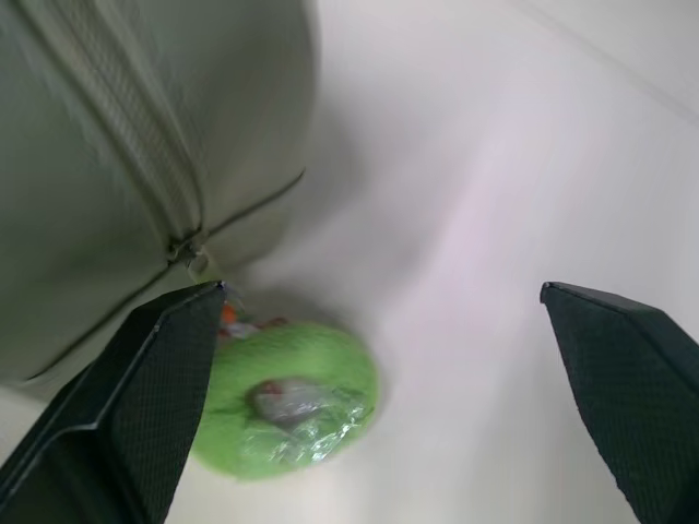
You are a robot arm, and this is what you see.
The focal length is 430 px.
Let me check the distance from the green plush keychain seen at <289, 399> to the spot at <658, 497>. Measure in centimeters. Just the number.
12.4
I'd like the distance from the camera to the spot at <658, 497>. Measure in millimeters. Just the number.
66
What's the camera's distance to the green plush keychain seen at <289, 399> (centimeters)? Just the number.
16.7
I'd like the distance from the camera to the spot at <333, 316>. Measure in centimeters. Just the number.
18.4
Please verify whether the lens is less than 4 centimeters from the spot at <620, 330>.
no
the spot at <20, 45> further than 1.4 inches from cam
yes
